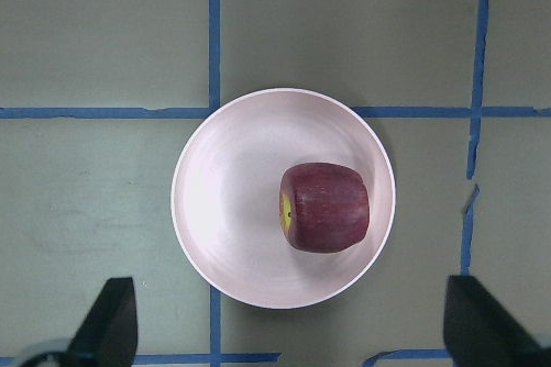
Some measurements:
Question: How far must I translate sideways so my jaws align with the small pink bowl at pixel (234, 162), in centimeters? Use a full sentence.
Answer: The arm's lateral step to align the jaws with the small pink bowl at pixel (234, 162) is 3.4 cm to the left.

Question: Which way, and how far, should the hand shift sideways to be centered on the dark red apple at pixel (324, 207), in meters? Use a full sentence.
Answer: Measured sideways from the fingers, the position of the dark red apple at pixel (324, 207) is 0.039 m to the right.

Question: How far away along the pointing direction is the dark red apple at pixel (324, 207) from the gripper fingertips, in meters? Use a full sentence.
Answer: Looking down the gripper's axis, the fingertips are behind the dark red apple at pixel (324, 207) by 0.232 m.

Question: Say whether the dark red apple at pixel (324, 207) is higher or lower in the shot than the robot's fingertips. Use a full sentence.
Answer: In the shot, the dark red apple at pixel (324, 207) appears higher than the robot's fingertips.

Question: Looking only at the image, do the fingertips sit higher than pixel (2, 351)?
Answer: Yep.

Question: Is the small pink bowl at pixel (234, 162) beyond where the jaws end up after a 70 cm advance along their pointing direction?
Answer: Nope.

